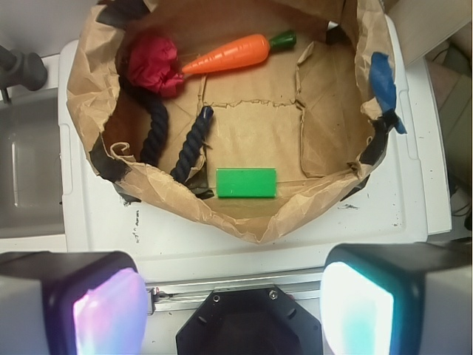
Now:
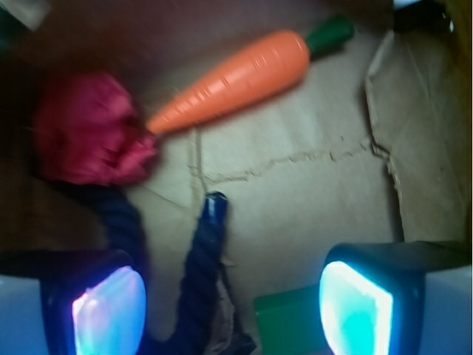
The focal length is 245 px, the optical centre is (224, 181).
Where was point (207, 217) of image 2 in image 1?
[202, 116]
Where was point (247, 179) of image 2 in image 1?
[226, 107]
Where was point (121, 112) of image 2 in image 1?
[172, 57]
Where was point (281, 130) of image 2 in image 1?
[250, 86]
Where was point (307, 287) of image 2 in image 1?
[247, 168]
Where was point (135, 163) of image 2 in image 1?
[173, 83]
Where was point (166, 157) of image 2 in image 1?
[187, 89]
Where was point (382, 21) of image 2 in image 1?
[319, 37]
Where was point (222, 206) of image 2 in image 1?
[210, 112]
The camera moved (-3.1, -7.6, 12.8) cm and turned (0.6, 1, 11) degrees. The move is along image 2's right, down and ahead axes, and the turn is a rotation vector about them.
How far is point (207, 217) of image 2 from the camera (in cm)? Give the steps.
Match in image 1: (202, 116)
Lens distortion: small
Corrected for the turn = (202, 116) rotated by (-0.6, -1, -11) degrees = (186, 124)
Disparity in y = 124 − 217 = -93 px
Pixels from centre = 124 − 181 = -57 px
Depth = (focal length × move down − pixels from centre × move ahead) / disparity = (245 × (-7.6) − (-57) × 12.8) / (-93) = (-1862 − (-729.6)) / (-93) = -1132.4 / (-93) = 12.2 cm
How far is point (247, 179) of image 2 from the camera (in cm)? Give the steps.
Match in image 1: (226, 107)
Lens distortion: small
Corrected for the turn = (226, 107) rotated by (-0.6, -1, -11) degrees = (208, 111)
Disparity in y = 111 − 179 = -68 px
Pixels from centre = 111 − 181 = -70 px
Depth = (focal length × move down − pixels from centre × move ahead) / disparity = (245 × (-7.6) − (-70) × 12.8) / (-68) = (-1862 − (-896)) / (-68) = -966 / (-68) = 14.2 cm
